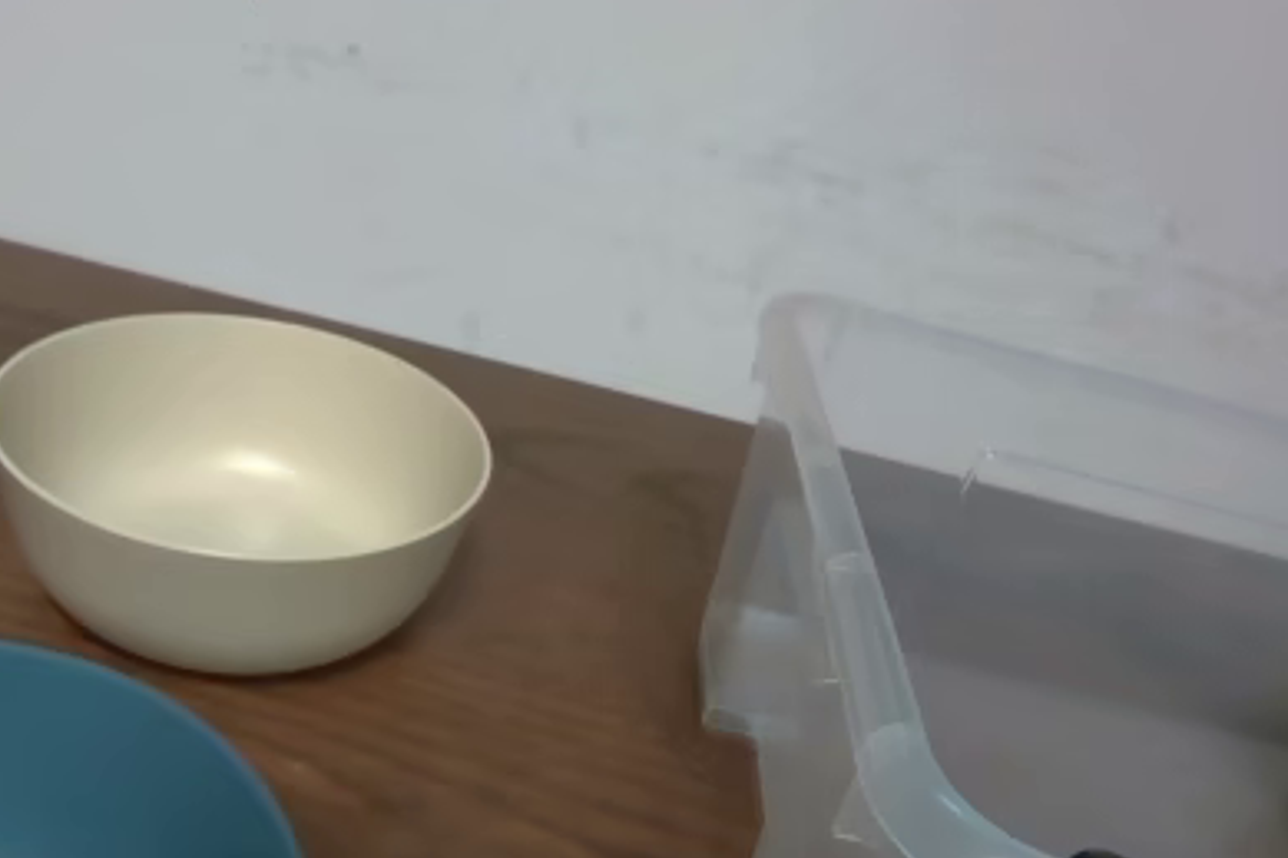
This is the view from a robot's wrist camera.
Question: Starting at the middle of the photo, does the path to the cream bowl at <246, 468> head towards or away from the left border? Answer in JSON.
Answer: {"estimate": "towards"}

Question: If the cream bowl at <246, 468> were slid straight up to the top edge of the photo, would it still be in the left half? Answer in JSON.
Answer: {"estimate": "yes"}

